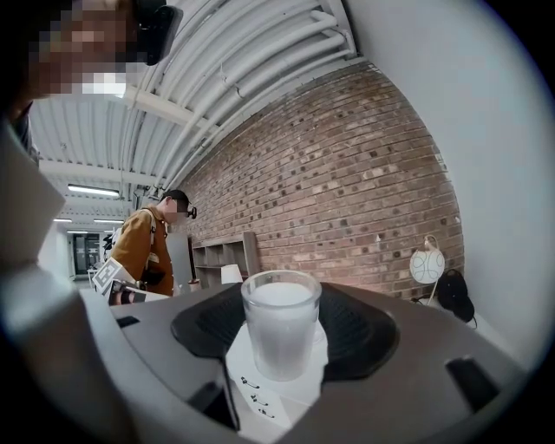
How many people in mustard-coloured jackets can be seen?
There is one person in a mustard-coloured jacket.

Can you see whether the surface at 246,231 or the surface at 222,169 is farther from the camera?
surface at 222,169

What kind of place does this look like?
An indoor workspace

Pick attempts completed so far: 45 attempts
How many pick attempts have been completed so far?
So far, 45 attempts have been completed.

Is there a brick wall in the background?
Yes

